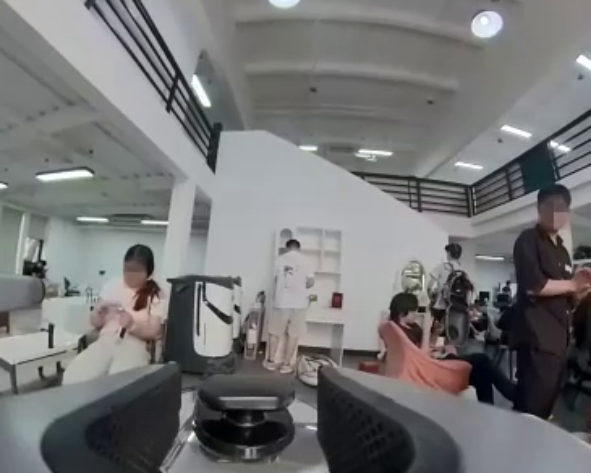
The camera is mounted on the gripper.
If you stretched a string from the surface at (225, 214) straight to the surface at (55, 243), how long would it be? [m]
Answer: 6.16
If you stretched a string from the surface at (365, 289) straight to the surface at (36, 339), how long would it be? [m]
Answer: 3.87
If you stretched a string from the surface at (170, 34) straight to the surface at (407, 149), how long would it be? [m]
Answer: 7.37
Order the surface at (170, 34) and the surface at (407, 149) by distance to the camera: which is closest?
Answer: surface at (170, 34)
The surface at (365, 289) — depth? [m]
Answer: 3.65
The surface at (225, 214) vs the surface at (55, 243): is the first one farther from the camera? Yes or no?
Answer: no
How far away does the surface at (125, 162) sit from the point where this was shot? [m]
Answer: 3.06
Range to the surface at (36, 339)? [m]
Answer: 1.08
